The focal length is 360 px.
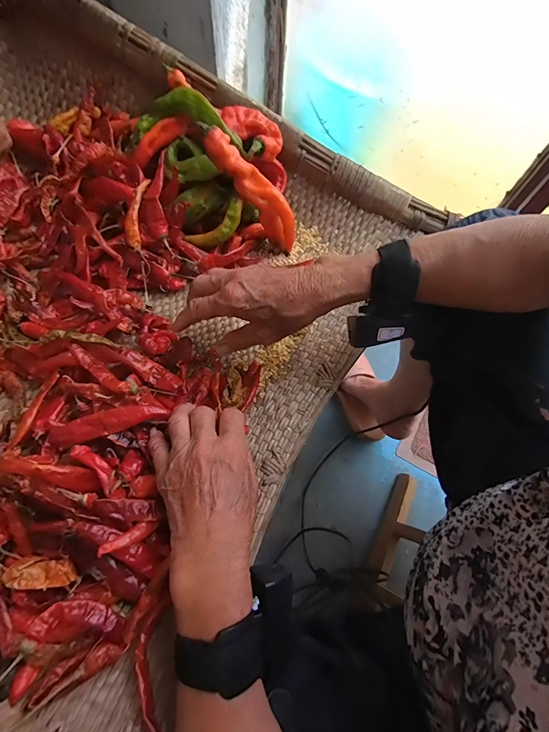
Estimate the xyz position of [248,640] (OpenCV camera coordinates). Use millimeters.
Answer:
(-17, 180, 233)

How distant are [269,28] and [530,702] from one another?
3.647 feet

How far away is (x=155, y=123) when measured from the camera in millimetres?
414

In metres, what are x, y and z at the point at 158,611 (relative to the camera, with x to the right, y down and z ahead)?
(-0.089, 0.189, 0.274)

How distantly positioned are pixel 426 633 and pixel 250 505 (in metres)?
0.181

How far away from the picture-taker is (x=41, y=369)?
35.1 cm

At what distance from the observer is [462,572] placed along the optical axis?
0.966ft

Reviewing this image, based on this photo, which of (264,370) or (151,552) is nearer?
(151,552)

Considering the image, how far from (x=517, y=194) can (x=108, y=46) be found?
32.17 inches

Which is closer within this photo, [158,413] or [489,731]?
[489,731]

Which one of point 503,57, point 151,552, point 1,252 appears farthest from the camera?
point 503,57

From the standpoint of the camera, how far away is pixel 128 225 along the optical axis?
390 millimetres

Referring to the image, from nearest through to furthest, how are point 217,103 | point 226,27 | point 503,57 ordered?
1. point 217,103
2. point 226,27
3. point 503,57

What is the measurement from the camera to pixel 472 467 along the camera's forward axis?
1.305 ft

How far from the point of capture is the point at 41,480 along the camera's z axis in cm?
27.2

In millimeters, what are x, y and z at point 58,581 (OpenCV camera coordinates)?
(-155, 154, 255)

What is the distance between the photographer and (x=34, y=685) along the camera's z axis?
0.751 ft

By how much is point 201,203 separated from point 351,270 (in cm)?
21.8

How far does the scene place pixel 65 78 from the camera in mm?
461

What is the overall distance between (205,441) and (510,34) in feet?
3.359

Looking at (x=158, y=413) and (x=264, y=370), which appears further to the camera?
(x=264, y=370)

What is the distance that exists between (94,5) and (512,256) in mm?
533

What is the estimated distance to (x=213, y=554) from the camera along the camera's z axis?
244 mm
